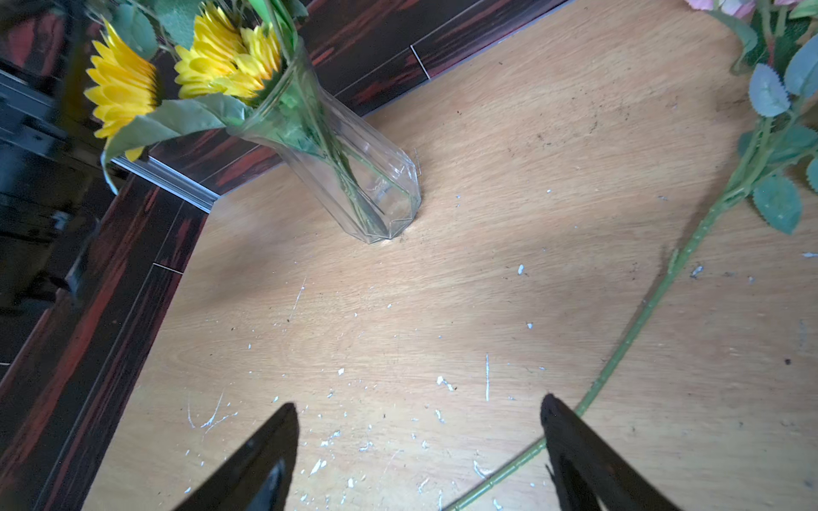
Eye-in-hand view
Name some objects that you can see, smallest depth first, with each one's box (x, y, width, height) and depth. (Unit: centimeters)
yellow sunflower: [175, 4, 106, 96]; 19.5 cm
clear glass vase: [230, 40, 191, 203]; 29.9 cm

